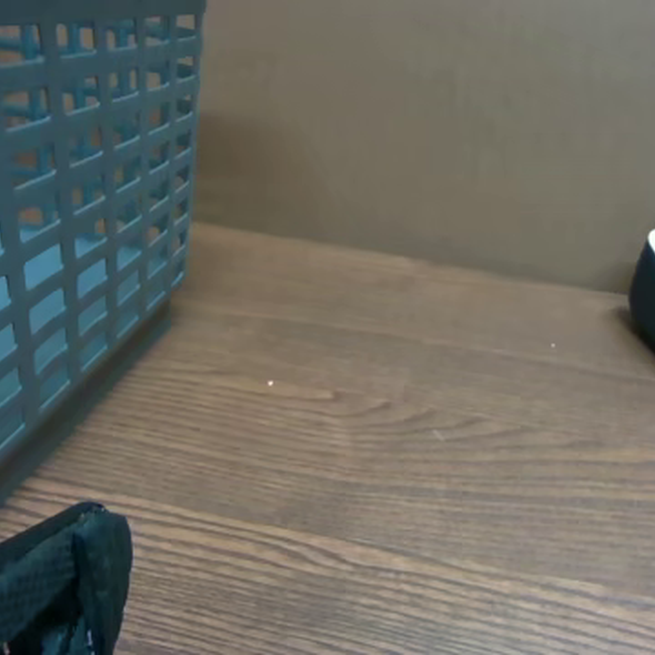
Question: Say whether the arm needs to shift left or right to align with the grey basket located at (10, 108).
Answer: Left.

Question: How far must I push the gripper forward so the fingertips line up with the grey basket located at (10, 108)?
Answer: About 6.6 in.

